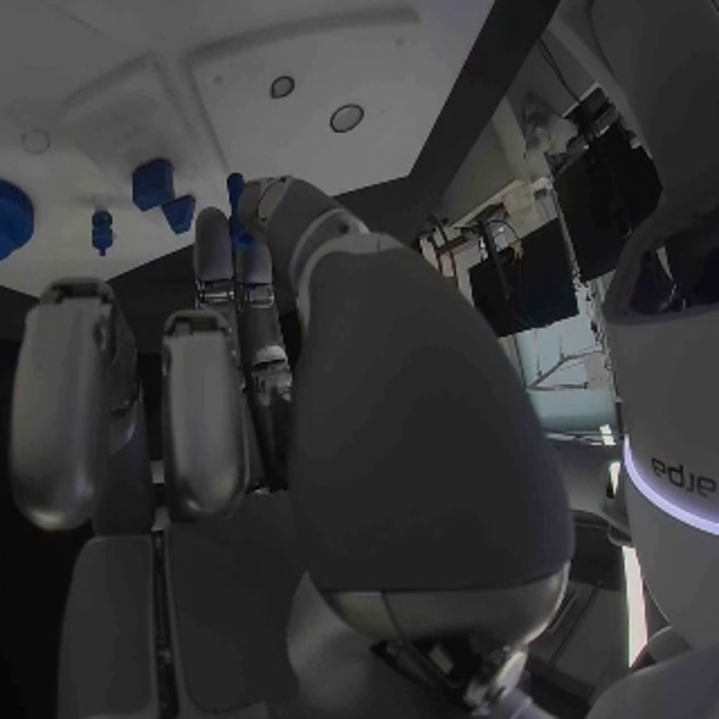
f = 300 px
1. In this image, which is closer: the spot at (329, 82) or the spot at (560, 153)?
the spot at (329, 82)
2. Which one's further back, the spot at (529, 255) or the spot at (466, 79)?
the spot at (529, 255)
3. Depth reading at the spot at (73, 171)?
about 99 mm
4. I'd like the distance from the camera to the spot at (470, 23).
about 121 mm
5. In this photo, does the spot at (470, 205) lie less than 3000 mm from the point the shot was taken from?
yes
